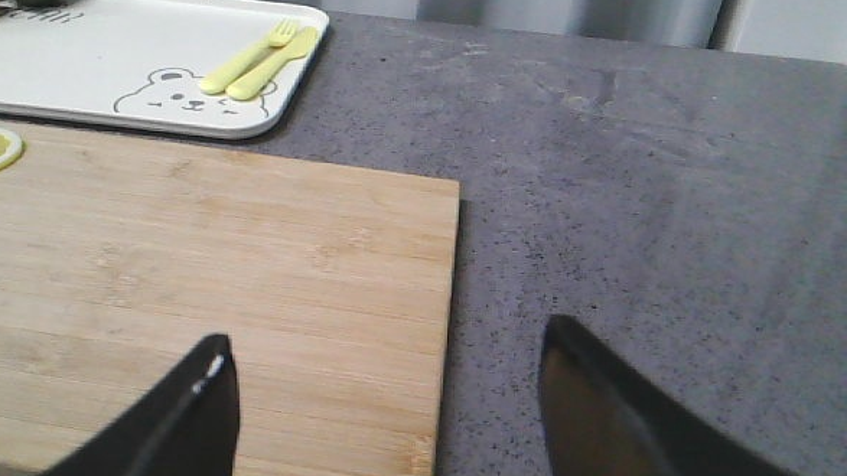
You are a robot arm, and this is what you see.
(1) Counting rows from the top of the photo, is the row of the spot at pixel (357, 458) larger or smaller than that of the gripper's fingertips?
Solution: Larger
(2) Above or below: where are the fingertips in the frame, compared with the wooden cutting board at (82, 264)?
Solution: Below
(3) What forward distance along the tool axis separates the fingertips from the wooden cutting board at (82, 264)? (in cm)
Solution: 22.1 centimetres
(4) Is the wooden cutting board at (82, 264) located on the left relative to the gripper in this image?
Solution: Yes
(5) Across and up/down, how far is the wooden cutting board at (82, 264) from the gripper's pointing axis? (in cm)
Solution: 15.3 centimetres left / 9.2 centimetres down
